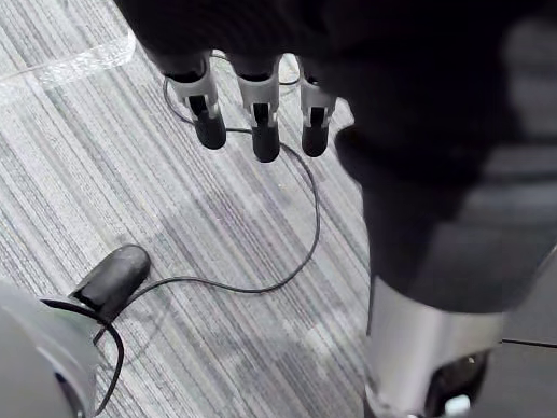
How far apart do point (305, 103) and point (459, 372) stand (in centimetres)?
12.4

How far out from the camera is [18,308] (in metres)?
0.164

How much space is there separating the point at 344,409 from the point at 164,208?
0.520 meters

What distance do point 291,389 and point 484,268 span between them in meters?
0.655

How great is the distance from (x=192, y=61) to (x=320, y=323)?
636 millimetres

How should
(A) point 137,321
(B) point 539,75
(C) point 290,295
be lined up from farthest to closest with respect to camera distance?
(C) point 290,295
(A) point 137,321
(B) point 539,75

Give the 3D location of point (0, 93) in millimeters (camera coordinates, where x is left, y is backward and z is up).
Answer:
(470, -585, 197)

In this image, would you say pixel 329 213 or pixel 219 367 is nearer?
pixel 219 367

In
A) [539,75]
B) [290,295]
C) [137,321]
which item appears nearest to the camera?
[539,75]

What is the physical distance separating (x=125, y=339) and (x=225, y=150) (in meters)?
0.383

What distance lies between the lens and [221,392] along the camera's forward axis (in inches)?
22.73

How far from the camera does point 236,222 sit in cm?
65.9

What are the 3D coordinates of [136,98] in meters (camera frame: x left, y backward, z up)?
(0.271, -0.645, 0.212)

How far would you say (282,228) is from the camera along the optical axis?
68.4 cm

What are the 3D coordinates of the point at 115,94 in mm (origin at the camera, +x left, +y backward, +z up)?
(304, -636, 216)

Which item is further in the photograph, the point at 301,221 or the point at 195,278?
the point at 301,221

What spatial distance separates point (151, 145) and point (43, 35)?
0.898 ft

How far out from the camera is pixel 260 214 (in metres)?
0.677

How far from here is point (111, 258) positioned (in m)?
0.559

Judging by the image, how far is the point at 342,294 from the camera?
68.8 centimetres

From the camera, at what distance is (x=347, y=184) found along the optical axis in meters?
0.758

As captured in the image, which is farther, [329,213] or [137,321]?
[329,213]

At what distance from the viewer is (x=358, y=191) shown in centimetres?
76.4
